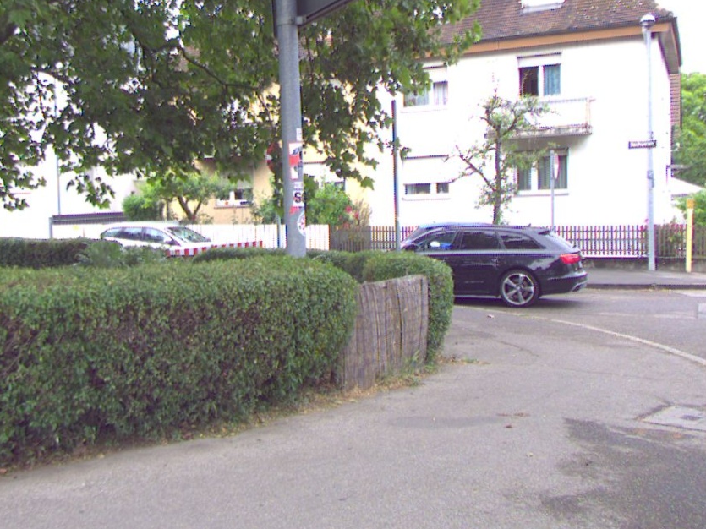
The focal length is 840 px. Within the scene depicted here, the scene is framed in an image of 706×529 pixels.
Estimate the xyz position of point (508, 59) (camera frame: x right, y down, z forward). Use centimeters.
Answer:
(480, -624, 2735)

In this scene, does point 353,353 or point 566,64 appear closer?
point 353,353

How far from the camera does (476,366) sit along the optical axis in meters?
8.48

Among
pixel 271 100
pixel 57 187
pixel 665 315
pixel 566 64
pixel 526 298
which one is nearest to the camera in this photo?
pixel 271 100

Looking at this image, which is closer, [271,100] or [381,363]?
[381,363]

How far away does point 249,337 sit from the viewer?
5.49 metres

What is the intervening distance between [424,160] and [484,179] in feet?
6.90

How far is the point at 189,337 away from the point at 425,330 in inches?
130

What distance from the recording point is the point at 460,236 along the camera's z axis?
16.3m

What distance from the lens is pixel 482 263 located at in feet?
52.5

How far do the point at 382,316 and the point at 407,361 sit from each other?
0.58m

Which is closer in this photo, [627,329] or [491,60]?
[627,329]

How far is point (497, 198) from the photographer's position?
25.3 metres

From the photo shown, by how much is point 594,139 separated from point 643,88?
1.92 meters

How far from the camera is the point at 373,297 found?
717 centimetres

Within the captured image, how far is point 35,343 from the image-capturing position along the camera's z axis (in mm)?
4244

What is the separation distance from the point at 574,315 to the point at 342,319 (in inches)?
349

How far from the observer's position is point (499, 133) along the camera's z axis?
2450 cm

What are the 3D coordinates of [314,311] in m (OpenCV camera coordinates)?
(-0.29, 0.31, 5.93)

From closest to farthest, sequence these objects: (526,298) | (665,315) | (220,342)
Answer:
(220,342), (665,315), (526,298)

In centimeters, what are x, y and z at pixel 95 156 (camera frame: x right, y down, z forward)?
(-352, -142, 1106)

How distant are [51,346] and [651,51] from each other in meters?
24.6

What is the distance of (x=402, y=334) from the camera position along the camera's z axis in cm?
766
